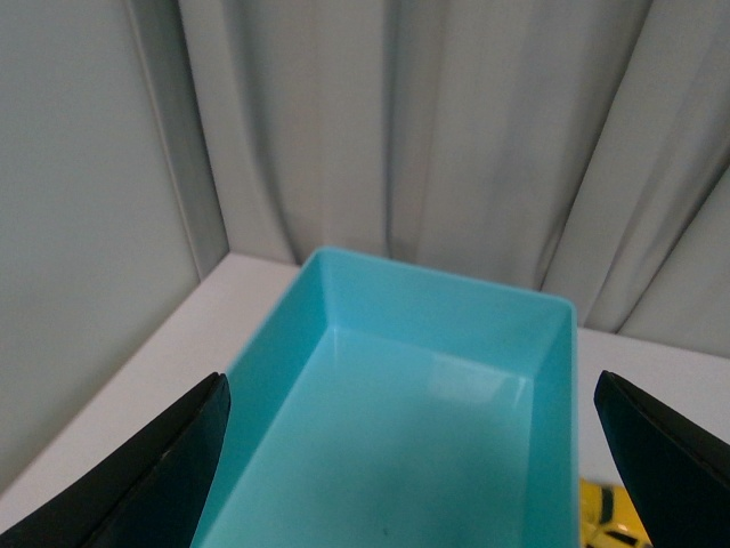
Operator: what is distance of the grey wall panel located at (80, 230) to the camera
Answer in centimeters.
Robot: 37.7
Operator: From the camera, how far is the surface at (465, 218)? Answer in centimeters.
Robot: 44.5
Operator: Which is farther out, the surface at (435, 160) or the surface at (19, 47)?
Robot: surface at (435, 160)
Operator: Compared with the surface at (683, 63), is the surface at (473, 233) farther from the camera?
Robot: Yes.
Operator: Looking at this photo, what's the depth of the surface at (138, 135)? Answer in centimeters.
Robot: 40.4
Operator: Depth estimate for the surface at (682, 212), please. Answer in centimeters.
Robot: 39.5
